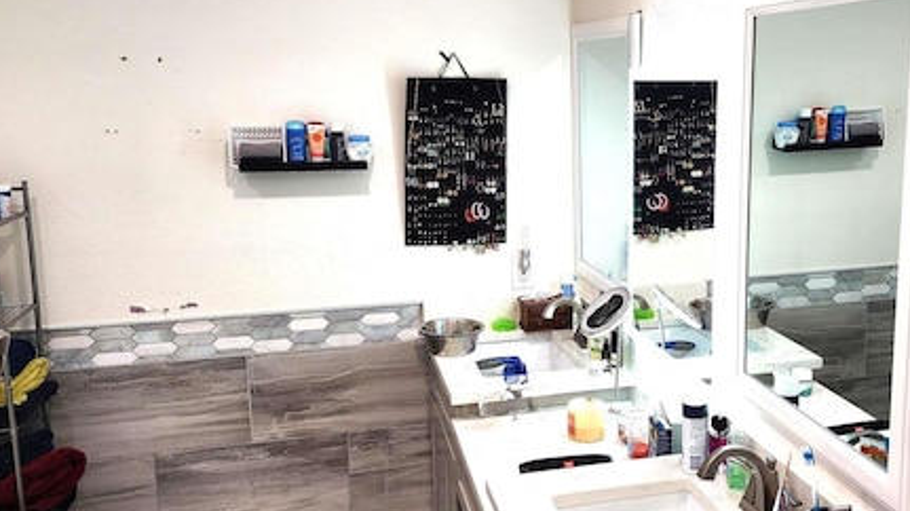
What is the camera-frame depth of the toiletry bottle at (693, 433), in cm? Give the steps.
Edge pixels: (694, 394), (694, 472)
Physical size parallel to the image plane ≈ 18.4 cm
Size in pixels = 472 - 394 = 78 px
Focal length ≈ 880 px
Depth = focal length * physical size / size in pixels = 880 * 18.4 / 78 = 207.6 cm
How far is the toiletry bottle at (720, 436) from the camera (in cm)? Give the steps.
Edge pixels: (716, 414), (714, 453)
Physical size parallel to the image plane ≈ 9.3 cm
Size in pixels = sqrt((716 - 714)^2 + (453 - 414)^2) = 39 px
Depth = focal length * physical size / size in pixels = 880 * 9.3 / 39 = 209.8 cm
